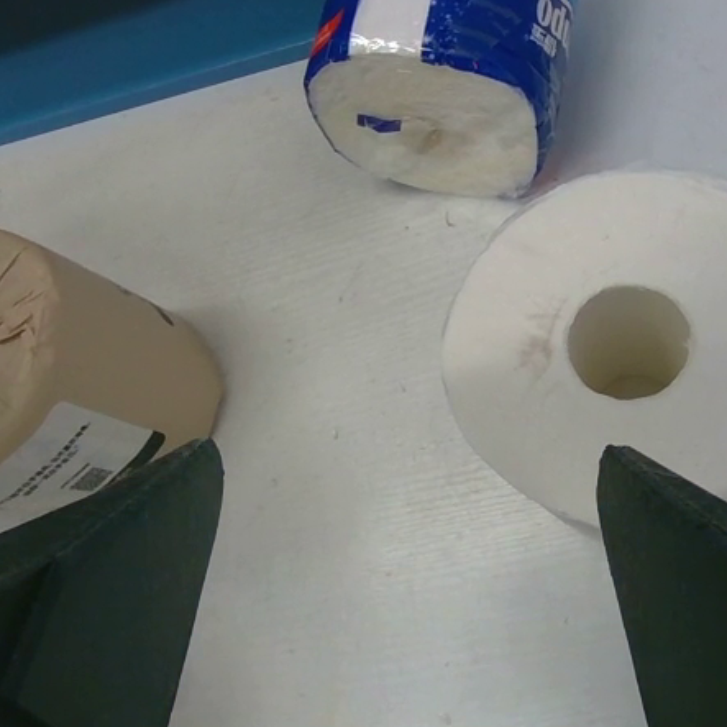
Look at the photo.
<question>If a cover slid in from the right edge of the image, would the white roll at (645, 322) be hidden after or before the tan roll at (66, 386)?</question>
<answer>before</answer>
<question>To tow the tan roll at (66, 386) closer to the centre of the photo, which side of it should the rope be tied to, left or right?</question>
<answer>right</answer>
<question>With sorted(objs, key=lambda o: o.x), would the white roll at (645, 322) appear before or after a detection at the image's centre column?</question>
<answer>after</answer>
